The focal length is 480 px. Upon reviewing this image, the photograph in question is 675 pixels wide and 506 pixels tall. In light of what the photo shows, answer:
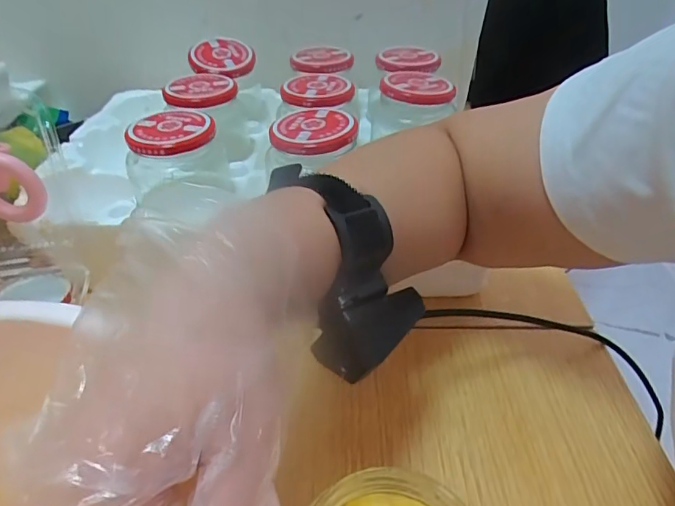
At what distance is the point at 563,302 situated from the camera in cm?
41.9

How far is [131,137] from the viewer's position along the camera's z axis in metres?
0.381

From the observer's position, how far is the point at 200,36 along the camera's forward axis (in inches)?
22.89

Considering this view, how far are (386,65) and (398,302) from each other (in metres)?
0.359

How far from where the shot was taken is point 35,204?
396 millimetres

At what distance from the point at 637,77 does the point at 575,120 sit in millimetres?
32

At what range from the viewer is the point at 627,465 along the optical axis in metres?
0.312

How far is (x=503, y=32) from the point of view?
26.94 inches

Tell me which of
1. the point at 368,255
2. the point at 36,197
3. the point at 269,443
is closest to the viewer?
the point at 269,443

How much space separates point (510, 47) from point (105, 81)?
0.612 meters

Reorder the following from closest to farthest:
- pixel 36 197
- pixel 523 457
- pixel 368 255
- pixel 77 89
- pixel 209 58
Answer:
1. pixel 368 255
2. pixel 523 457
3. pixel 36 197
4. pixel 209 58
5. pixel 77 89

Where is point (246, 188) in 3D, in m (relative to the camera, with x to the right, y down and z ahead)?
(-0.089, -0.062, 0.470)

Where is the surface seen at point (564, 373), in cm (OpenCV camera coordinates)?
(17.0, 9.1, 36.8)

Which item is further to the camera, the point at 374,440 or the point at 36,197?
the point at 36,197

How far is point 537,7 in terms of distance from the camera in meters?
0.710

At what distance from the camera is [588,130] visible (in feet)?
0.831

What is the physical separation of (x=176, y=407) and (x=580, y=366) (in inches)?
13.00

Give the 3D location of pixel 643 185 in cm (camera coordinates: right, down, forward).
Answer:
(14.8, -3.2, 23.9)

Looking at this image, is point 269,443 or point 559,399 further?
point 559,399

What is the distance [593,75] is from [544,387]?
0.214 m

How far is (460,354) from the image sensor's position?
0.379 m

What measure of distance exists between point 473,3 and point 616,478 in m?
0.789

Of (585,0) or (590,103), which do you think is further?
(585,0)
